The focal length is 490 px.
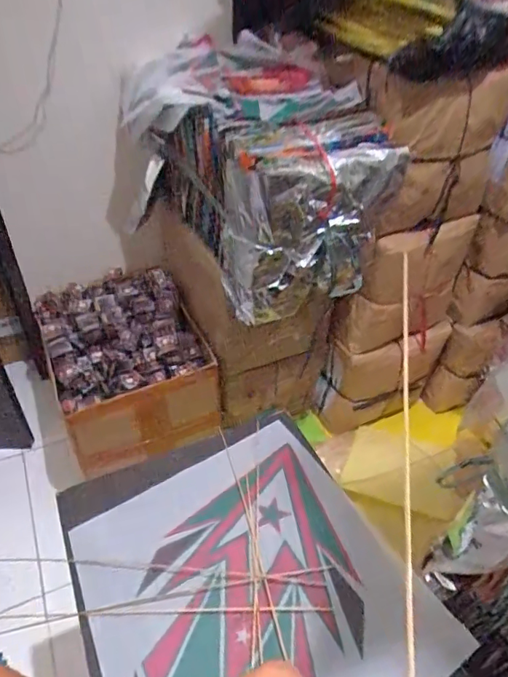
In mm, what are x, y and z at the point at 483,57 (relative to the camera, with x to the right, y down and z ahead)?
(490, -598, 1041)

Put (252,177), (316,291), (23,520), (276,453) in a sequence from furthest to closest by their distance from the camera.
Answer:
(23,520), (316,291), (252,177), (276,453)

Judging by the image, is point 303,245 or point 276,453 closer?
point 276,453

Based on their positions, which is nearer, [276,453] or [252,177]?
[276,453]

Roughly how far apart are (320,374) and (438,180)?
0.703 meters

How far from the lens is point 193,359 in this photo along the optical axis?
143.6 cm

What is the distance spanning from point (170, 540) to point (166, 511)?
0.044 meters

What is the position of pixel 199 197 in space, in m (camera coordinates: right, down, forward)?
(-0.143, -0.368, 1.274)

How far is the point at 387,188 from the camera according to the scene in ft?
3.479

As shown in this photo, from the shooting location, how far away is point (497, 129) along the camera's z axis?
1.227 meters

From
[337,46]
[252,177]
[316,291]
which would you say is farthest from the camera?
[316,291]

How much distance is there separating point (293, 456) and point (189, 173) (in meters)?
0.847

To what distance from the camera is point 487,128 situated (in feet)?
3.963

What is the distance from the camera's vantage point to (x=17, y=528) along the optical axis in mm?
1585

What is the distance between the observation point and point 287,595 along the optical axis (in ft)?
2.066

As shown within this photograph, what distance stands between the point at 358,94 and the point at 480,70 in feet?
0.865

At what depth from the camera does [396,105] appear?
1103 millimetres

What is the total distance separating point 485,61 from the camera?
1.051m

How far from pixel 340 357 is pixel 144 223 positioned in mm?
728

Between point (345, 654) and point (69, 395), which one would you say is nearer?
point (345, 654)

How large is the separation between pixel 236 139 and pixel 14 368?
1.464 m

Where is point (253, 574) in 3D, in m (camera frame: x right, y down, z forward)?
(0.000, 0.313, 0.646)

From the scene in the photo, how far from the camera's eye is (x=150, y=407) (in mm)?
1333
